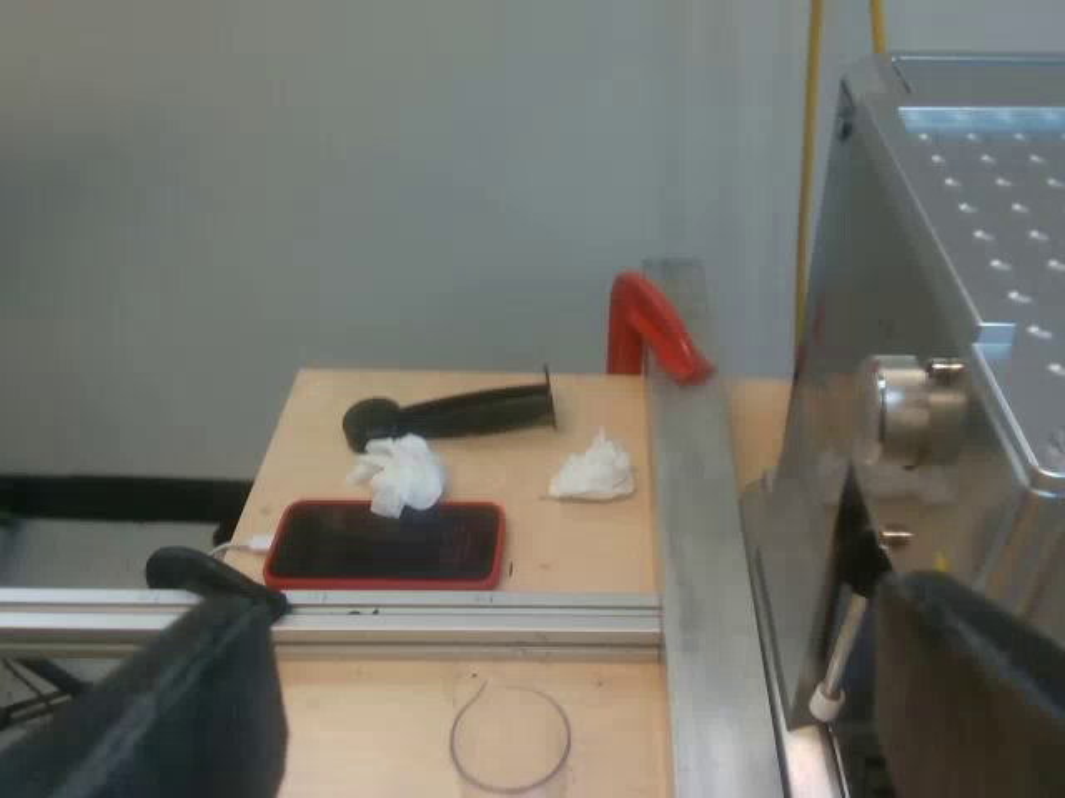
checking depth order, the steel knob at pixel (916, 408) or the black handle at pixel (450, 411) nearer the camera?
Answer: The steel knob sits closer.
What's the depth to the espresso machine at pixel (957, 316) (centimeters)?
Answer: Around 29.7cm.
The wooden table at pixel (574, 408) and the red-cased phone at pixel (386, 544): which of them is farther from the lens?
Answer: Looks like the wooden table.
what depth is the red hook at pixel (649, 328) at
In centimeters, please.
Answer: 71.8cm or so.
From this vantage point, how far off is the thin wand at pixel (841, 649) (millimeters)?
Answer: The depth is 439mm.
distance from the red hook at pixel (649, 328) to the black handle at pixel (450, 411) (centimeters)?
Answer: That's roughly 15.4cm.
